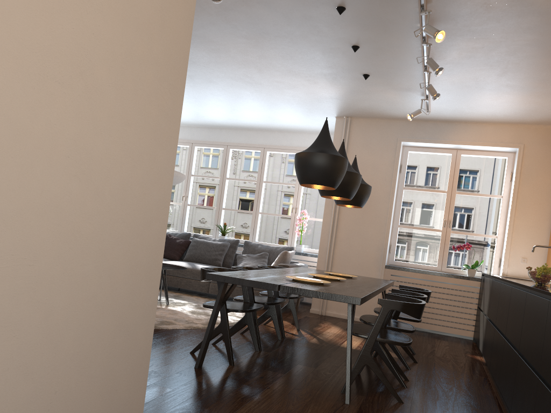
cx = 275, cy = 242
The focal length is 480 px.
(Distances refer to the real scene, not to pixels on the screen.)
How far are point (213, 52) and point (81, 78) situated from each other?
397cm

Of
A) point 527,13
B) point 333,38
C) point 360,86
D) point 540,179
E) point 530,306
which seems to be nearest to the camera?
point 530,306

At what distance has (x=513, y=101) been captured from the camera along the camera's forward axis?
17.0ft

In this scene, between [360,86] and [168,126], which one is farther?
[360,86]

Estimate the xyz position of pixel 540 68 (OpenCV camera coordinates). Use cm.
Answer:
(236, -155, 425)

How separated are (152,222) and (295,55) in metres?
3.59

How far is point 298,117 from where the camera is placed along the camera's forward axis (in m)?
7.00

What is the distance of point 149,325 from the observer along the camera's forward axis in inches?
65.9

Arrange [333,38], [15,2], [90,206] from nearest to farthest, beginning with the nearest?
[15,2]
[90,206]
[333,38]

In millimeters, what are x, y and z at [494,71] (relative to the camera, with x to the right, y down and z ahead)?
(2042, -1594, 4431)

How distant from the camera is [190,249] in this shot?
7.49 metres

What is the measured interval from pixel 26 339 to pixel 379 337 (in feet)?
8.22

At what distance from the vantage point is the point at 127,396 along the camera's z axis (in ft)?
5.25

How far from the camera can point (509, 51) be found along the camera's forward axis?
3999 millimetres

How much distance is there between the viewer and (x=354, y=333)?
10.7 ft

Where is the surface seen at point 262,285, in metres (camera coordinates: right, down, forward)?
(-0.09, 0.29, 3.18)

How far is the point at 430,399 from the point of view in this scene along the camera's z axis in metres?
3.34

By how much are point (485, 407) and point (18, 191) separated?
10.7 ft

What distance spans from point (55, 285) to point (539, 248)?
5.98 m

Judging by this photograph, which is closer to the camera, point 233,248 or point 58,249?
point 58,249

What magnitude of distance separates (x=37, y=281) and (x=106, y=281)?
0.26m

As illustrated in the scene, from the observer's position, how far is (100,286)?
140 cm

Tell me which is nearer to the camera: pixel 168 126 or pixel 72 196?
pixel 72 196
